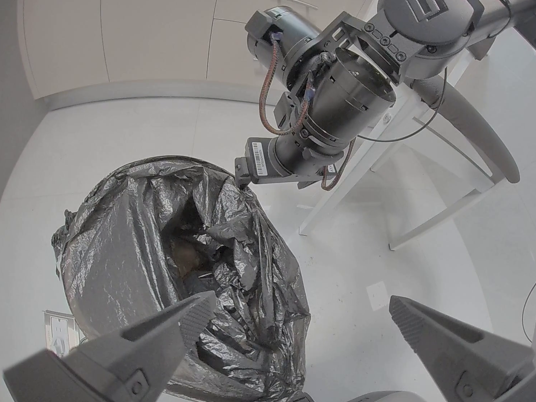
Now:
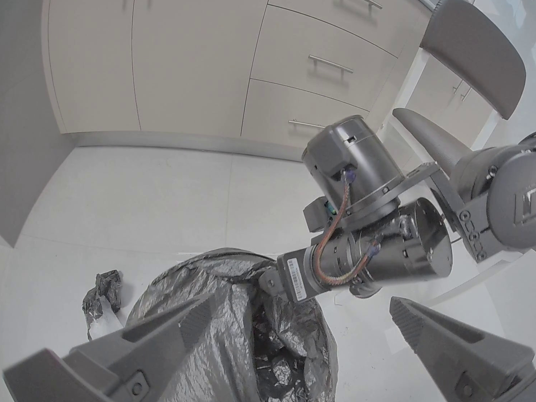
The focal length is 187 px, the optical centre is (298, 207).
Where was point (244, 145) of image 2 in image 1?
[211, 88]
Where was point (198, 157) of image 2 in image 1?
[166, 103]
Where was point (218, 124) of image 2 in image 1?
[183, 67]
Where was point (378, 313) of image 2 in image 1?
[345, 246]
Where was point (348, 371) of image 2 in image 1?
[313, 302]
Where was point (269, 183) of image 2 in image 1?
[236, 123]
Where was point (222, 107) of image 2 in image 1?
[187, 49]
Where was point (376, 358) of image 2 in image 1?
[343, 290]
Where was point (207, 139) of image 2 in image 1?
[174, 85]
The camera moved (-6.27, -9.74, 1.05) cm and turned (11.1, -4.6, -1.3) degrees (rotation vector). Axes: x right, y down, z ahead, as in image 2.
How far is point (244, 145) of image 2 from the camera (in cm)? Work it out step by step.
In image 1: (211, 88)
Lens distortion: too large to triangulate
Depth by eye ≈ 73.2 cm
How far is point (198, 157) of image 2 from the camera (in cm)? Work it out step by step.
In image 1: (166, 103)
Lens distortion: too large to triangulate
Depth by eye ≈ 68.2 cm
